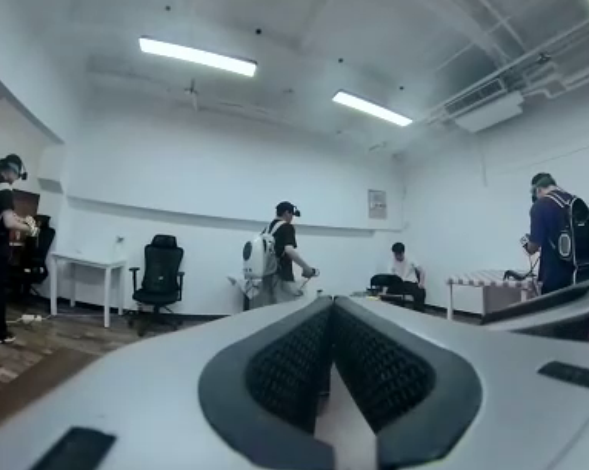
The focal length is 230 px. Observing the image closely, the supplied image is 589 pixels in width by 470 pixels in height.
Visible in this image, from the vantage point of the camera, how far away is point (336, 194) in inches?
179.51

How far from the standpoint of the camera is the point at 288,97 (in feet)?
12.077

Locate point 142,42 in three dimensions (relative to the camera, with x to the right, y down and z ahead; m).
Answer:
(-1.755, -1.939, 1.809)

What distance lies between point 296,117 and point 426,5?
2.951m

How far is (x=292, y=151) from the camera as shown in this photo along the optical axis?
4275 mm

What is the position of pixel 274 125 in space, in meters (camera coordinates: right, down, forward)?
(-0.429, -2.073, 4.155)

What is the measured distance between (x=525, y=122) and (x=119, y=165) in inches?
261.90

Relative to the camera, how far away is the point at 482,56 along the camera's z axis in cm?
203.2

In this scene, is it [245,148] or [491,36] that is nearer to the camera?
[491,36]

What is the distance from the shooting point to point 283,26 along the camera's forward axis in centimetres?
221.4

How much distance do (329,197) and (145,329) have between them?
3728mm

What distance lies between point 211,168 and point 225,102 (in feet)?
3.899

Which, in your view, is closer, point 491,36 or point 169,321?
point 491,36

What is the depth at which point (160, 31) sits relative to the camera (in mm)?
2254

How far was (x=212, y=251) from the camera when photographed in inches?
152.54

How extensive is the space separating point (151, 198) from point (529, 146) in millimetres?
6099

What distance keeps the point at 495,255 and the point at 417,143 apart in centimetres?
300.4

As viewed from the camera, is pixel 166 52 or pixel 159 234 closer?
pixel 166 52

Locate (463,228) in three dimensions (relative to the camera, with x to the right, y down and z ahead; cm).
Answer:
(309.2, -0.5, 368.5)

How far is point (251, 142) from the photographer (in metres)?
4.019

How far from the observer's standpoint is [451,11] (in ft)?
4.872
